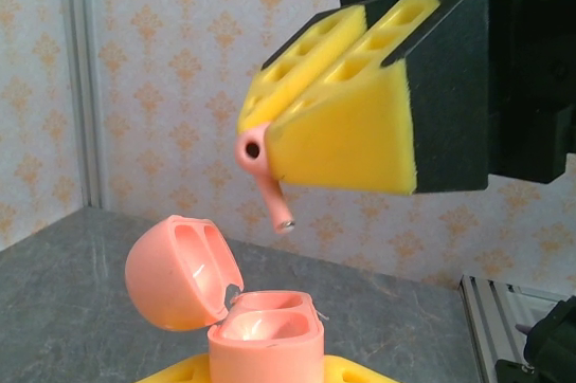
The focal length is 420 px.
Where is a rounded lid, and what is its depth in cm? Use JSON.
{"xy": [180, 267], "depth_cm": 6.7}
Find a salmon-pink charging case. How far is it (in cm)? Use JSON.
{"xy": [265, 344], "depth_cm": 6.7}
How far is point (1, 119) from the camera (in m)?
0.64
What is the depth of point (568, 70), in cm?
11.6
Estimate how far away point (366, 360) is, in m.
0.50
